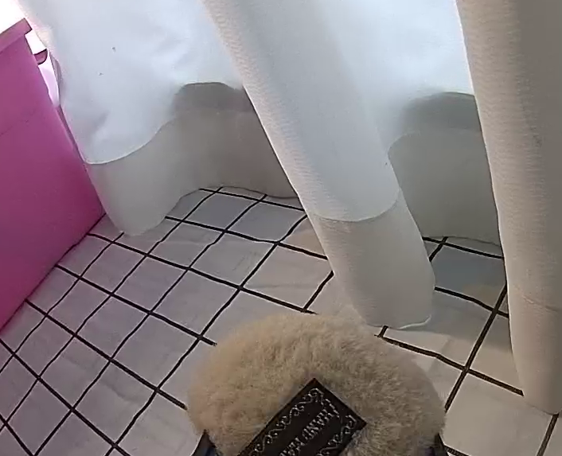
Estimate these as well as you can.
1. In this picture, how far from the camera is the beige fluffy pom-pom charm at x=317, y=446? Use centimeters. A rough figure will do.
It's about 9 centimeters away.
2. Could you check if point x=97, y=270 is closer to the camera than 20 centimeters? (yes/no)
No.
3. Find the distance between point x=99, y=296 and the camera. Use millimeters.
330 millimeters, roughly.
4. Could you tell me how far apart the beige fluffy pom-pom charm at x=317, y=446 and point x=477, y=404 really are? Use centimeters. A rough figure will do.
approx 13 centimeters
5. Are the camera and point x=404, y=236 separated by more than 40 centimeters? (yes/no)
No.
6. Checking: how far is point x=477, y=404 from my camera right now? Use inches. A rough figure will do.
It's about 7 inches away.
